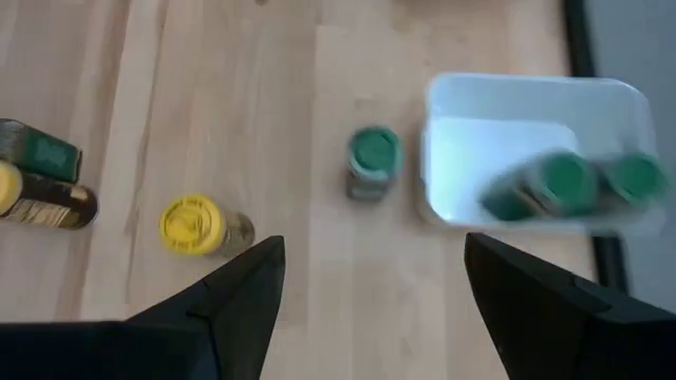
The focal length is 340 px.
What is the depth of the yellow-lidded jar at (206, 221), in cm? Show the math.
True size: about 4.2 cm
Endpoints: (205, 253), (208, 198)
Size in the image = sqrt((208 - 205)^2 + (253 - 198)^2) = 55 px
Depth = focal length * true size / size in the image = 340 * 4.2 / 55 = 26.0 cm
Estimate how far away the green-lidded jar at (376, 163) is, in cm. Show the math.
True size: about 4.1 cm
Endpoints: (349, 162), (400, 165)
Size in the image = sqrt((400 - 349)^2 + (165 - 162)^2) = 51 px
Depth = focal length * true size / size in the image = 340 * 4.1 / 51 = 27.3 cm
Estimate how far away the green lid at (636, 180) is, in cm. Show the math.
True size: about 3.7 cm
Endpoints: (623, 155), (647, 200)
Size in the image = sqrt((647 - 623)^2 + (200 - 155)^2) = 51 px
Depth = focal length * true size / size in the image = 340 * 3.7 / 51 = 24.7 cm
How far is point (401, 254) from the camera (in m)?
0.36
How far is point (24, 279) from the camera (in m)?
0.36
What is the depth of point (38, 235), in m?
0.37
